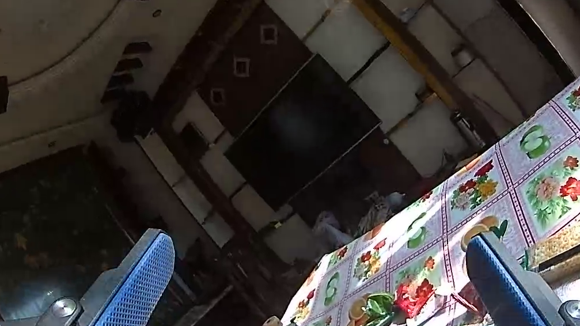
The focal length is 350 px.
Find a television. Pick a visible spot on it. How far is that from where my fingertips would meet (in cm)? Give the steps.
Where the fingertips would meet: pixel (322, 226), depth ≈ 12.9 cm
Television: pixel (317, 117), depth ≈ 277.9 cm
Ahead = object depth − fingertip depth = 277.9 − 12.9 = 265.0 cm
Right of the fingertips ≈ -1.9 cm
Down from the fingertips ≈ -12.5 cm
Distance = √(ahead² + right² + down²) = √(265.0² + (-1.9)² + (-12.5)²) = 265.3 cm
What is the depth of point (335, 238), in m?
2.610
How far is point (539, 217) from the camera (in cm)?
35.7
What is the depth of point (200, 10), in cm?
312.9
